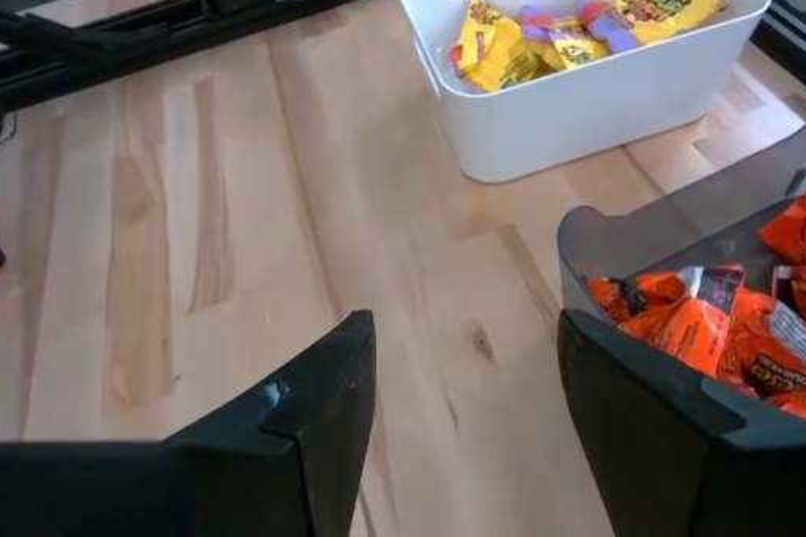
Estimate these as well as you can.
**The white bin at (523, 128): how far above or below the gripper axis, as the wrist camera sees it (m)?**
up: 0.017 m

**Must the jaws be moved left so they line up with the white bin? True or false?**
false

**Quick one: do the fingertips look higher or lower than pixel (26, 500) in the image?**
higher

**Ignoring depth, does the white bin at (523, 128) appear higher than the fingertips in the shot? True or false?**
true

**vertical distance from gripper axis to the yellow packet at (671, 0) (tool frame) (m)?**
up: 0.091 m

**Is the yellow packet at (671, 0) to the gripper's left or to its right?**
right

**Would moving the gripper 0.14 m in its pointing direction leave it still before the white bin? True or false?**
true

